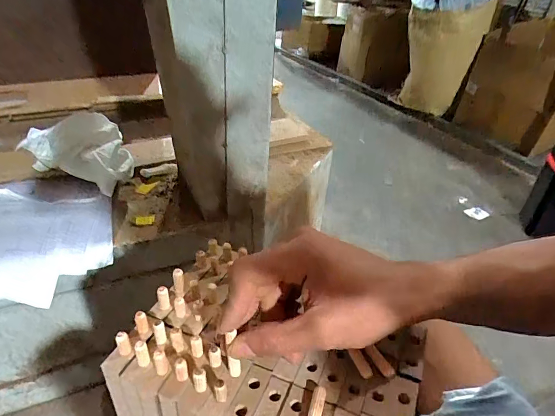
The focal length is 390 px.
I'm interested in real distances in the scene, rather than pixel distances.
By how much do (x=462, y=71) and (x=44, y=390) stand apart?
223.1cm

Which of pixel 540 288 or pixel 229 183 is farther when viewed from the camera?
pixel 229 183

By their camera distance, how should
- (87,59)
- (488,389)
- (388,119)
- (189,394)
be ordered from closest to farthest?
(189,394), (488,389), (87,59), (388,119)

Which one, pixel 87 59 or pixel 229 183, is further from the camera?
pixel 87 59

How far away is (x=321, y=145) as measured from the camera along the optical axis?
0.965 meters

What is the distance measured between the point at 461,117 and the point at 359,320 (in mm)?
1895

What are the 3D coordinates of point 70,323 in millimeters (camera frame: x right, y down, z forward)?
(-348, 194, 632)

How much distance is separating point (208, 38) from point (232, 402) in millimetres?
411

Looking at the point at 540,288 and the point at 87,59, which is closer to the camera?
the point at 540,288

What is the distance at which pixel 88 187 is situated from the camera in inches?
26.48

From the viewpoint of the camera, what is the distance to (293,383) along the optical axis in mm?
260

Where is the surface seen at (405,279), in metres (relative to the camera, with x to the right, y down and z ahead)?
(0.082, 0.046, 0.252)

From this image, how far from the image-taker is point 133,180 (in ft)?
2.392

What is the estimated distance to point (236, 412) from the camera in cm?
24.2

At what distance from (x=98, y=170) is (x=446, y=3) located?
1688mm

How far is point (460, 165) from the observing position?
174.2 cm

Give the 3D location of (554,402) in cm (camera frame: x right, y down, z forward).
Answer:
(55.6, 39.3, 80.1)

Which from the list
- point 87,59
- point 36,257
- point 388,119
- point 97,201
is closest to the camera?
point 36,257

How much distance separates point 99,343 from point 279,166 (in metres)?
0.499

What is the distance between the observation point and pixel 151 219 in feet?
2.106

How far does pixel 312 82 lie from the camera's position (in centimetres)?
231.5

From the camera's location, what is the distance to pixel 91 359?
69.0 cm

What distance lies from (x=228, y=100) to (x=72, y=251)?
319mm
